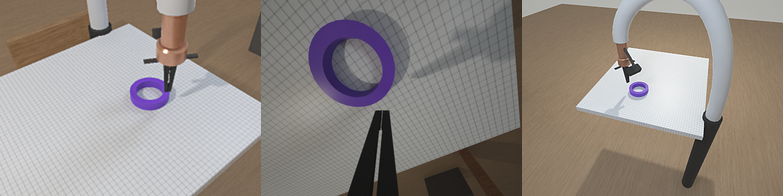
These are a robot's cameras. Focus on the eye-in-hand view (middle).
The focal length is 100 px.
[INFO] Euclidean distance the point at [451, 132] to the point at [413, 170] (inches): 68.8
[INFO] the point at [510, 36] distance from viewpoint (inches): 5.7
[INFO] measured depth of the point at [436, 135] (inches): 8.7
